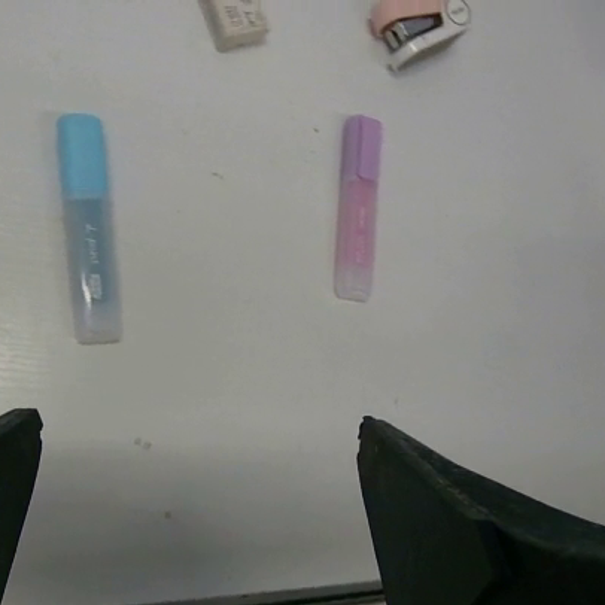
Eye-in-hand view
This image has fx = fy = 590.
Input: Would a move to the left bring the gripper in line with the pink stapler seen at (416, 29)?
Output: No
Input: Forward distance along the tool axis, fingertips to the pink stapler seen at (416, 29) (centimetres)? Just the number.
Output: 32.8
